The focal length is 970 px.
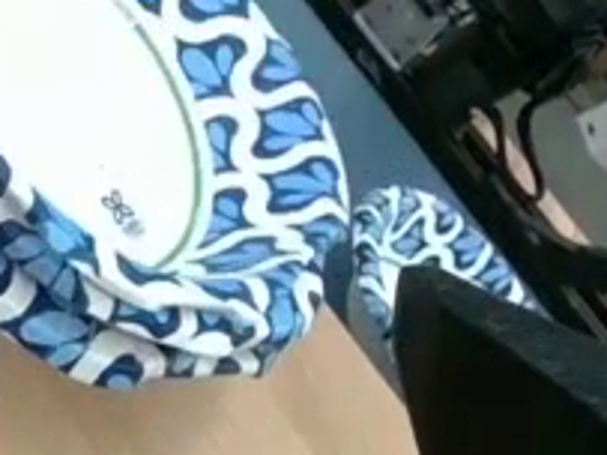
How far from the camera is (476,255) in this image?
1.927 feet

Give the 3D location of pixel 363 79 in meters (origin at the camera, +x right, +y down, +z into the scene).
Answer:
(0.040, -0.108, 0.716)

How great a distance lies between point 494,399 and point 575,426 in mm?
11

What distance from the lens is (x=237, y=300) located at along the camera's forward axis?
253 mm

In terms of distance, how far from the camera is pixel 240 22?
348 millimetres

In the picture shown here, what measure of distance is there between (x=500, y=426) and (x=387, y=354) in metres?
0.394

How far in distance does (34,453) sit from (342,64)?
0.483 m

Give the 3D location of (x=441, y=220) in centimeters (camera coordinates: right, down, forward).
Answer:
(7.2, -0.5, 56.3)

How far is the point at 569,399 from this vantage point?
8.0cm

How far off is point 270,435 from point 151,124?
116 mm

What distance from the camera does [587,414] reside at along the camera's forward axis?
0.078 m

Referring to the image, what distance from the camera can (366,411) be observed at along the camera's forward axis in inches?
15.64

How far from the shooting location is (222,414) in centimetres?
33.4

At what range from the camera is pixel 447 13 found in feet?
2.688

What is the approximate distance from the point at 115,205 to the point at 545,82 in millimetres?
473

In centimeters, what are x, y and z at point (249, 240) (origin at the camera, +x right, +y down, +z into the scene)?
(-1.8, 0.4, 31.0)

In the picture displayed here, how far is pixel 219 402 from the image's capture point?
13.19 inches
